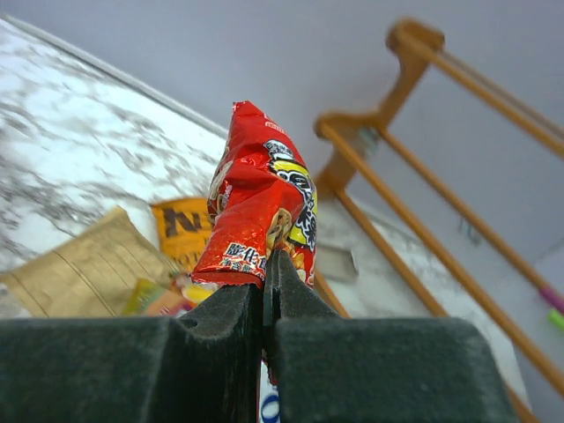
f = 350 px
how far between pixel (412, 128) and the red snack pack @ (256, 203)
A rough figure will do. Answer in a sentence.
Taking depth into account, pixel (412, 128) and the red snack pack @ (256, 203) are 52 cm apart.

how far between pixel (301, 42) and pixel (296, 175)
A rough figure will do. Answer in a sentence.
Taking depth into account, pixel (301, 42) and pixel (296, 175) are 47 cm apart.

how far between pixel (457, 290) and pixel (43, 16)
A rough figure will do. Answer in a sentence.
Taking depth into account, pixel (457, 290) and pixel (43, 16) are 91 cm apart.

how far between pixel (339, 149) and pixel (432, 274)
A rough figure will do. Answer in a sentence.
Taking depth into account, pixel (339, 149) and pixel (432, 274) are 31 cm apart.

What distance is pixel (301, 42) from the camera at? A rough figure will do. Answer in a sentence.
The range from the camera to pixel (301, 42) is 55 cm.

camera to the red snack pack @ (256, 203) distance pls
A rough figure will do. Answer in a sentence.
The camera is separated from the red snack pack @ (256, 203) by 13 cm.

